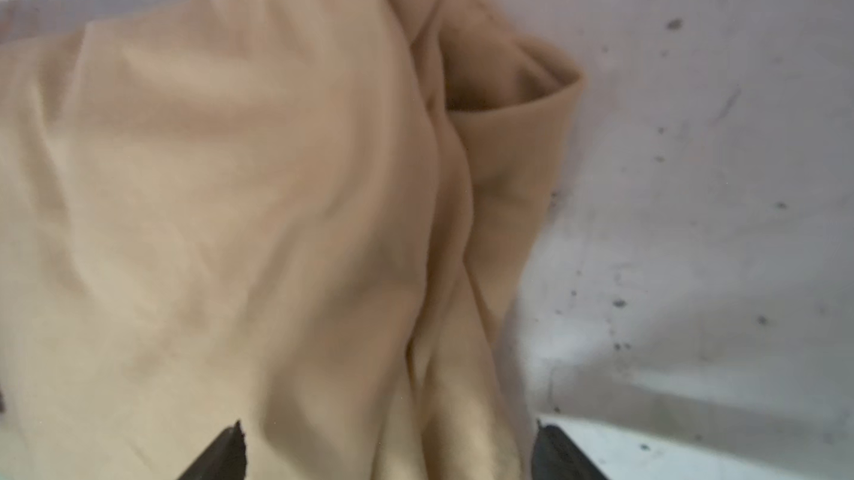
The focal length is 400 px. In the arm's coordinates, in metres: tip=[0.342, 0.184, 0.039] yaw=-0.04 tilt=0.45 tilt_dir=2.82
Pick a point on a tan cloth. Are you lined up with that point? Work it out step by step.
Tan cloth: at (219, 200)
Where the gripper would land: (386, 448)
Gap right in the picture ≈ -0.039 m
Gap up in the picture ≈ 0.052 m
Picture right, in the arm's axes = (cos(yaw), sin(yaw)) = (cos(-0.04), sin(-0.04)) = (0.999, -0.040)
Picture up, in the arm's axes = (-sin(yaw), cos(yaw)) = (0.040, 0.999)
Move = gap right × picture right + gap up × picture up = -0.039 × (0.999, -0.040) + 0.052 × (0.040, 0.999) = (-0.037, 0.054) m
Target = tip + move = (0.342, 0.184) + (-0.037, 0.054) = (0.305, 0.238) m
Length of the move = √((-0.037)² + 0.054²) = 0.065 m
Lined up (within 0.02 m)? 0.065 ≥ 0.02, so no
